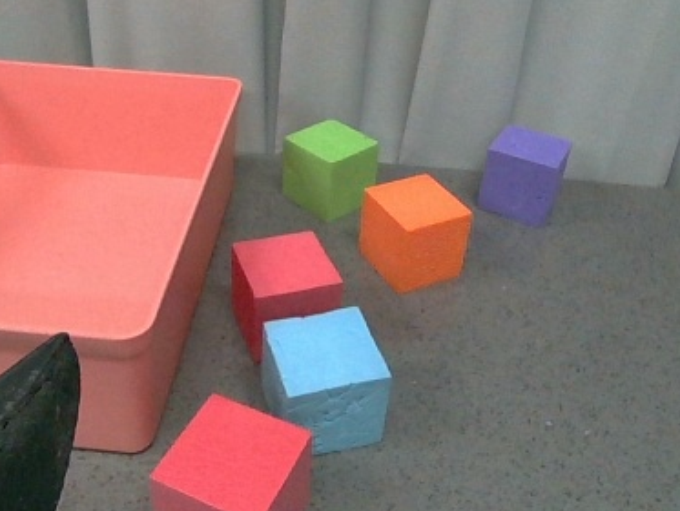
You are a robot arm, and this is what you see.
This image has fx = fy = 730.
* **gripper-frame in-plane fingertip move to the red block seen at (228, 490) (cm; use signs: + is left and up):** +5, -21
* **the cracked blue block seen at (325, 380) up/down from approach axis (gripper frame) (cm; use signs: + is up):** -21
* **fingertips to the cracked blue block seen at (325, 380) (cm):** 31
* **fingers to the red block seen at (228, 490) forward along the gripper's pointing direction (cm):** 15
